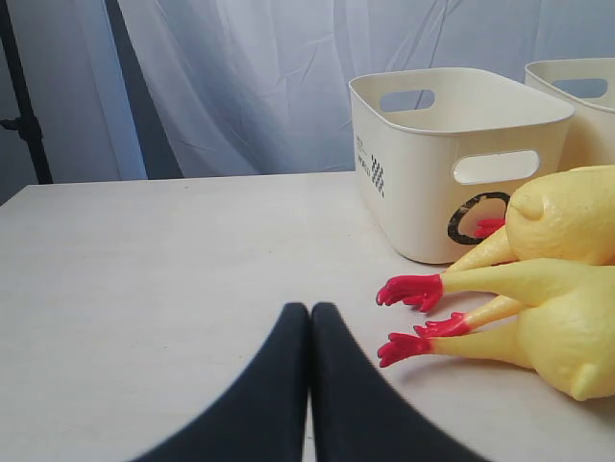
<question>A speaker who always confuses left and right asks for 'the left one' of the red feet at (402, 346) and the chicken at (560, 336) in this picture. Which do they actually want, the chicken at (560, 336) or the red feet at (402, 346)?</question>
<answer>the chicken</answer>
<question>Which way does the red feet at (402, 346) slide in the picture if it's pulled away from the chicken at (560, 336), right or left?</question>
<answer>left</answer>
